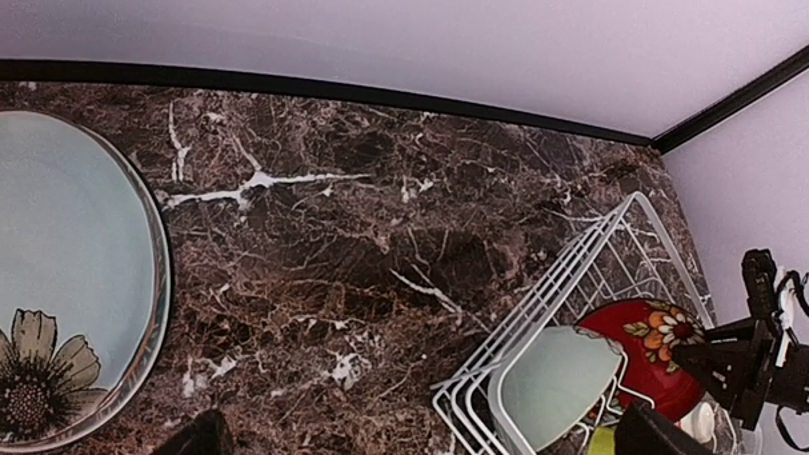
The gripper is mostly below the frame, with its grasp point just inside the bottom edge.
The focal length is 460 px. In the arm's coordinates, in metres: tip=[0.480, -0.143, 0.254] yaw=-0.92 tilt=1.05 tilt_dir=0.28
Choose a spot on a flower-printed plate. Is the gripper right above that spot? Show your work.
Flower-printed plate: at (84, 247)
Where the gripper would land: (237, 424)
Offset right in the image: about -0.115 m
Offset up in the image: about 0.083 m
Image right, in the arm's axes = (cos(yaw), sin(yaw)) = (cos(-0.92), sin(-0.92)) = (0.606, -0.796)
Image up, in the arm's axes = (-sin(yaw), cos(yaw)) = (0.796, 0.606)
Move = offset right * image right + offset up * image up = -0.115 * (0.606, -0.796) + 0.083 * (0.796, 0.606) = (-0.004, 0.142) m
Target = tip + move = (0.480, -0.143) + (-0.004, 0.142) = (0.476, -0.001) m
Length of the move = sqrt((-0.004)^2 + 0.142^2) = 0.142 m
Lined up (within 0.02 m)? 0.142 >= 0.02, so no
